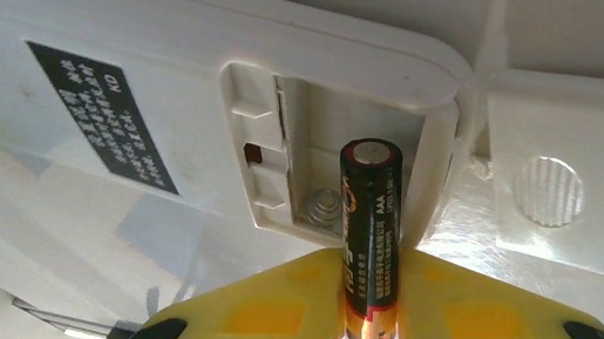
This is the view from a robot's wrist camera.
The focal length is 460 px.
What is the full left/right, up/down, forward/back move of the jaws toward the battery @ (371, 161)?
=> left 1 millimetre / up 32 millimetres / back 8 millimetres
